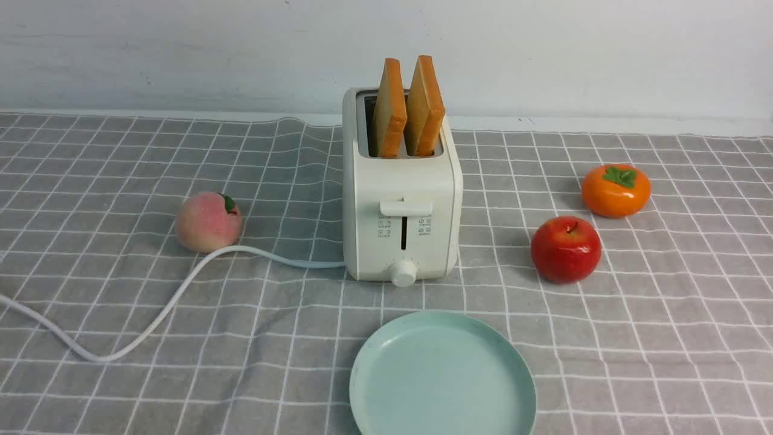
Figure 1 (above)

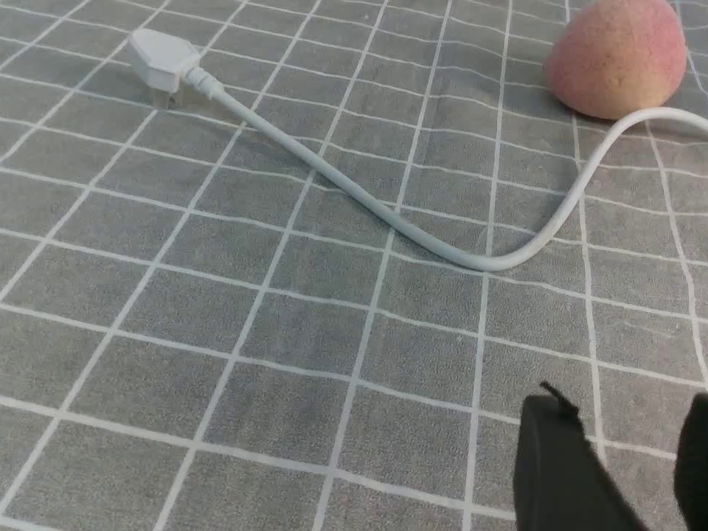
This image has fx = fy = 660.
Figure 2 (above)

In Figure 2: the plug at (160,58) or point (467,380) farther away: The plug at (160,58)
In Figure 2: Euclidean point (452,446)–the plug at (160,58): 24.1 centimeters
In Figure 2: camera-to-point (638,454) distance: 24.5 centimeters
